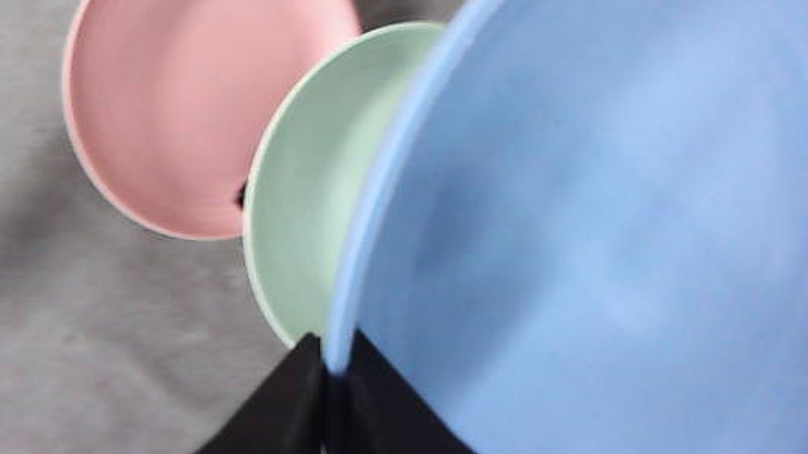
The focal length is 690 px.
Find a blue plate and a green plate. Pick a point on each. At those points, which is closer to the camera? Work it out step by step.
Blue plate: pixel (574, 260), depth ≈ 15.6 cm
Green plate: pixel (323, 135), depth ≈ 36.9 cm
Compare the depths: 15.6 < 36.9
Answer: blue plate
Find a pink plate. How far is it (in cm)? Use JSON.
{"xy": [215, 9], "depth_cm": 45.2}
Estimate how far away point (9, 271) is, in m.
0.52
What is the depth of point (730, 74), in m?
0.15
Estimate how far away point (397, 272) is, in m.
0.14
